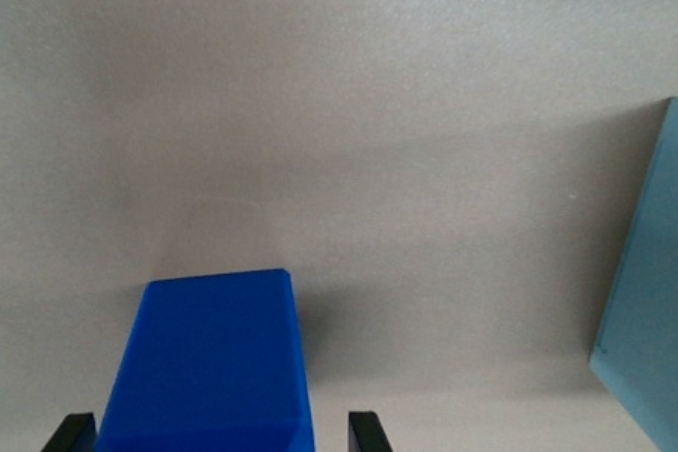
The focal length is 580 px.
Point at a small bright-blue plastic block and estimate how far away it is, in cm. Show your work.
Position in the image: (204, 446)
Endpoints: (97, 442), (309, 421)
Apparent size = √((309 − 97)² + (442 − 421)²) = 213 px
Actual size ≈ 4.4 cm
Distance = focal length × actual size ÷ apparent size = 580 × 4.4 ÷ 213 = 12.0 cm
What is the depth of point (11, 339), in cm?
18.9
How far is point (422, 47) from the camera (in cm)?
15.4
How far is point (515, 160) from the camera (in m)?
0.17
